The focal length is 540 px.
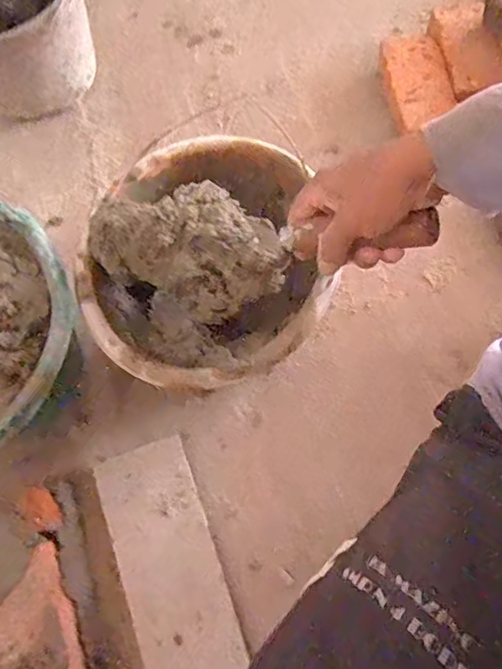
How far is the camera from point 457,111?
1.132 ft

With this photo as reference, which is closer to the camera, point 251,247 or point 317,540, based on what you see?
point 251,247

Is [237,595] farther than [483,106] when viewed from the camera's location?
Yes

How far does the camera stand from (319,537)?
1.914ft

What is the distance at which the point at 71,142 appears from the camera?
0.777 meters

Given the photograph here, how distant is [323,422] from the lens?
63.0 cm

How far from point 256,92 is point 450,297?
39.5 cm

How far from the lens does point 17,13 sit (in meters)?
0.793

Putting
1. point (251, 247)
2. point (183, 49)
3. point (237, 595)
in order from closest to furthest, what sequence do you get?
point (251, 247) < point (237, 595) < point (183, 49)

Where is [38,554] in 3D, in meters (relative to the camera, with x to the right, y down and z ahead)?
(-0.205, 0.217, 0.562)

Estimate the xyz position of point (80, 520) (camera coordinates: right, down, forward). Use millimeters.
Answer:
(-177, 198, 601)

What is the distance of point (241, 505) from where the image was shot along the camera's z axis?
59.7 centimetres

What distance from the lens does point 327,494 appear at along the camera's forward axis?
60.2 cm

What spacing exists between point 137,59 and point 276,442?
59.0cm

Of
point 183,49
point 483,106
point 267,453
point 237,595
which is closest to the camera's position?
point 483,106

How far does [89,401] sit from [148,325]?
0.154 meters

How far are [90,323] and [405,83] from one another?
0.503 meters

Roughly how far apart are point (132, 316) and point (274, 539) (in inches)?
11.02

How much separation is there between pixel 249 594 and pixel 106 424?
0.243 meters

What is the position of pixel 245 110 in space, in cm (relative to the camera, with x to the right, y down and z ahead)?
(-0.4, -31.5, 77.2)

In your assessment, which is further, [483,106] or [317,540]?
[317,540]

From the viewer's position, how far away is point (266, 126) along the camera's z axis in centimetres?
77.3

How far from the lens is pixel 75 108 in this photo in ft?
2.591
